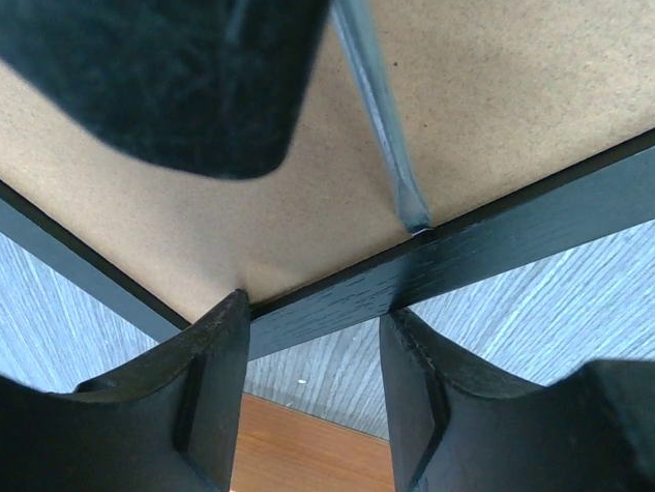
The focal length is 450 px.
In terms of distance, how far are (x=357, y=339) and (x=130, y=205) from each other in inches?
4.04

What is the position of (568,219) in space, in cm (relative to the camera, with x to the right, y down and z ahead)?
(5.7, -0.6, 10.6)

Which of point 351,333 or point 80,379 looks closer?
point 351,333

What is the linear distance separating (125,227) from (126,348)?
0.397 feet

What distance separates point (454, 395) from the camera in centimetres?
6.7

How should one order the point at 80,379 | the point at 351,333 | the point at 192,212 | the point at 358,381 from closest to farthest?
the point at 192,212, the point at 351,333, the point at 358,381, the point at 80,379

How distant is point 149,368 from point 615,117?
0.105m

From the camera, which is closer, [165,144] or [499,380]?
[499,380]

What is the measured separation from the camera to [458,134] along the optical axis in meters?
0.101

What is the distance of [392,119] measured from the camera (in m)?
0.101

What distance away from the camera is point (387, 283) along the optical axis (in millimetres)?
128

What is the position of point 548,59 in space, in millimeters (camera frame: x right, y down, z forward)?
(43, -37, 88)

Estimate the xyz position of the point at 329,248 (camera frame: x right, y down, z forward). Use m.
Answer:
(0.001, 0.001, 0.128)

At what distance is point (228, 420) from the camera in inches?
4.36

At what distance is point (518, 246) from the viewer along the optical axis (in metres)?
0.113

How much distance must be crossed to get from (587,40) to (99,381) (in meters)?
0.107

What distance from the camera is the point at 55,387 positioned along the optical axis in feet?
0.965

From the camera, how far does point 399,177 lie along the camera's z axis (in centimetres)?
10.9

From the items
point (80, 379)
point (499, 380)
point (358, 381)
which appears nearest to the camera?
point (499, 380)

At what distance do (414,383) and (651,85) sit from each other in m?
0.074

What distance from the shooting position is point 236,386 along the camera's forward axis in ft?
0.395
